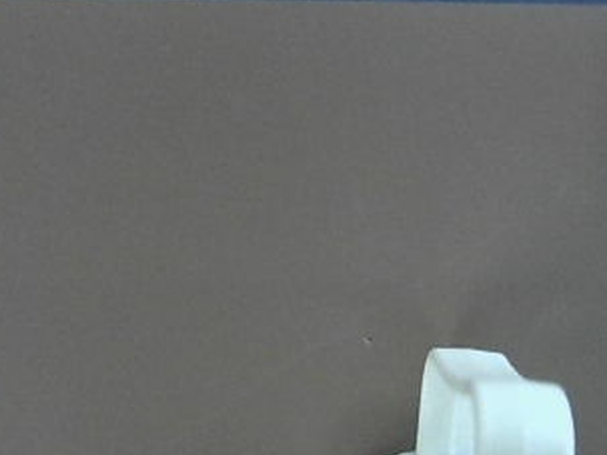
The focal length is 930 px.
### Checking: how far is point (61, 59) from my camera right now? Roughly is fine. Write numbers in words.
Ten inches

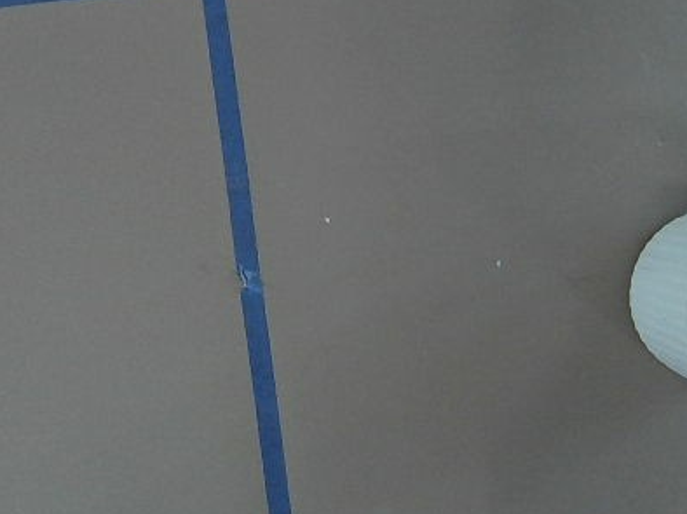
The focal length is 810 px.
### Checking: how far is point (604, 159) from my camera right now? Roughly is fine. Write numbers in words.
Fourteen inches

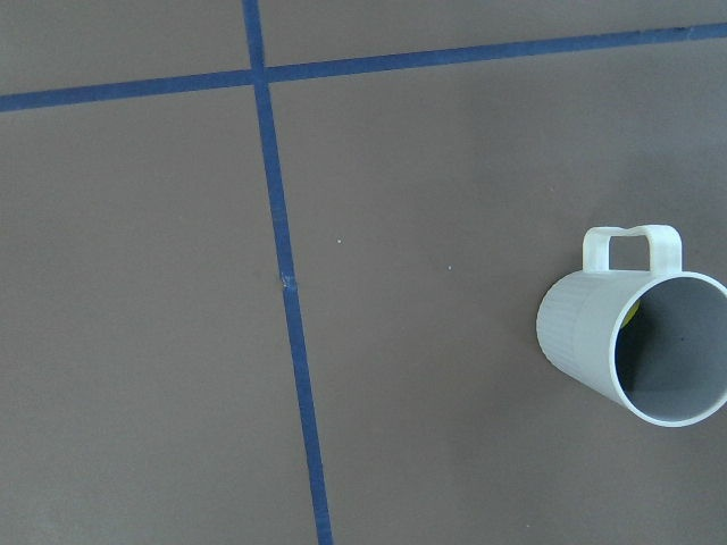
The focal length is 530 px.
### Checking: how far is point (93, 103) from my camera right now? Roughly is fine. Write numbers in words.
Thirteen inches

